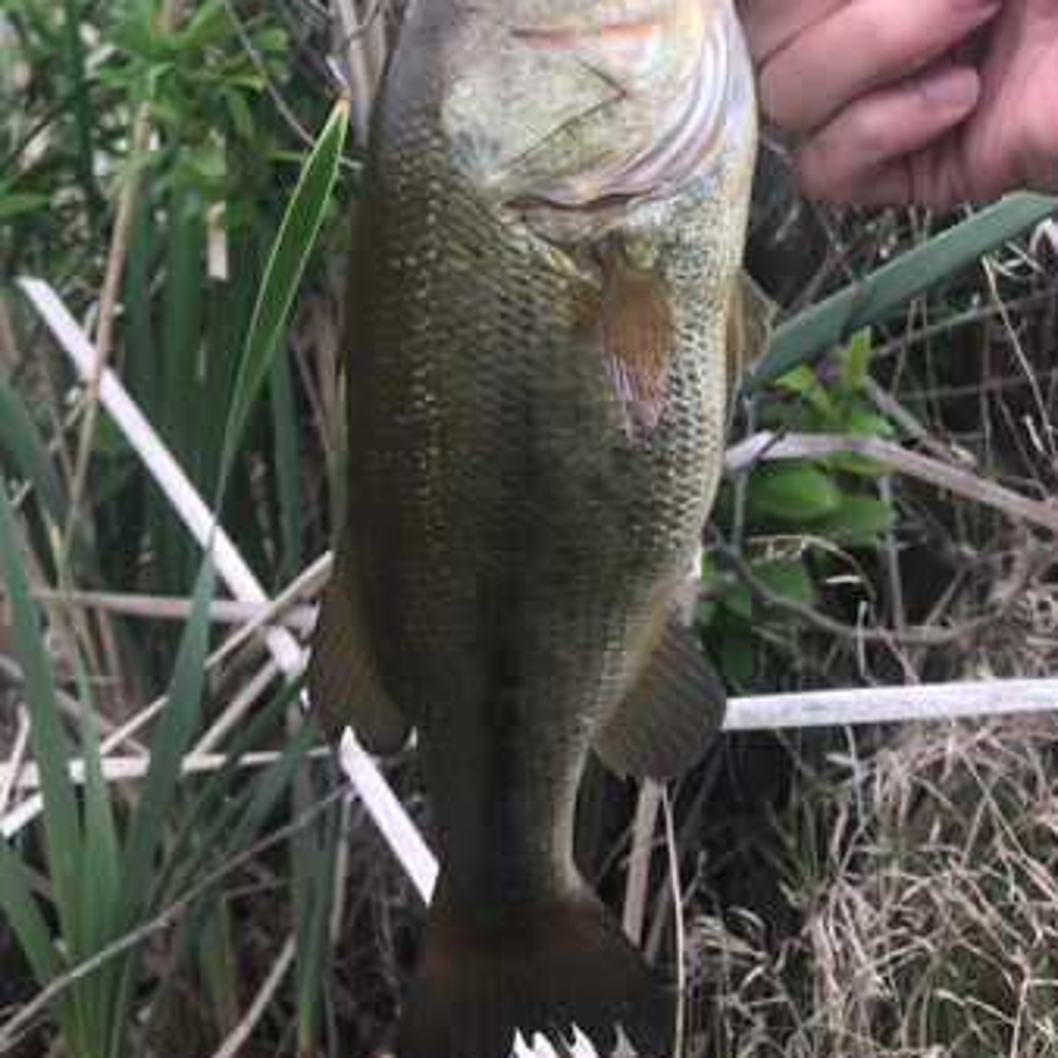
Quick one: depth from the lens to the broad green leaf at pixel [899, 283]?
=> 470 mm
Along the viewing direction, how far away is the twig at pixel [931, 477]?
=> 559 mm
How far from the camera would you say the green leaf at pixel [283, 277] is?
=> 417 mm
